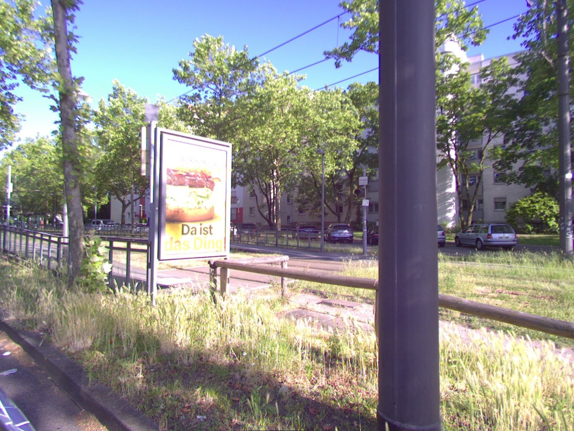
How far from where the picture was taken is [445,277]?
886 cm

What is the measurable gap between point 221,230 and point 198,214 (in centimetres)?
55

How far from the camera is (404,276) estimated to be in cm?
868

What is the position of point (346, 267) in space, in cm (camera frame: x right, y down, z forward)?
(185, 160, 1138)

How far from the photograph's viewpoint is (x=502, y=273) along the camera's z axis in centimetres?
960

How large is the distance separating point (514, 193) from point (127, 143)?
37.6 metres

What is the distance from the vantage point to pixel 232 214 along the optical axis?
257 inches

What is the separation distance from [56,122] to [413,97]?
5658 millimetres

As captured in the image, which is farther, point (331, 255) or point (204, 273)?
point (331, 255)

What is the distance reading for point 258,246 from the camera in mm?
19374

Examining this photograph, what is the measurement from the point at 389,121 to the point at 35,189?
66.0 meters

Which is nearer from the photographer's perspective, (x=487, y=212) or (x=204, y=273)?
(x=204, y=273)

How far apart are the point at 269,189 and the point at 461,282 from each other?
1516 inches

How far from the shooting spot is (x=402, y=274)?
924cm

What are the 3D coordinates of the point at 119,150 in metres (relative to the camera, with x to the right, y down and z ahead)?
(-15.54, -5.82, 32.75)

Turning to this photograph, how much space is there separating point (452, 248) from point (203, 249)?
64.9 ft

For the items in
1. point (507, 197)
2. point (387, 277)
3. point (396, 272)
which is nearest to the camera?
point (387, 277)

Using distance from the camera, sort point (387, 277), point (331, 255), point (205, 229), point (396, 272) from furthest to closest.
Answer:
point (331, 255)
point (396, 272)
point (387, 277)
point (205, 229)

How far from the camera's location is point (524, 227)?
3715 centimetres

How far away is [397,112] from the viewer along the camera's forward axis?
201cm

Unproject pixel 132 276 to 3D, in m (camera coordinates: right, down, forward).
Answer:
(-3.91, 1.49, 8.96)

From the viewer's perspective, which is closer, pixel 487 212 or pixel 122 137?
pixel 122 137

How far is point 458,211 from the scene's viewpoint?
129 feet
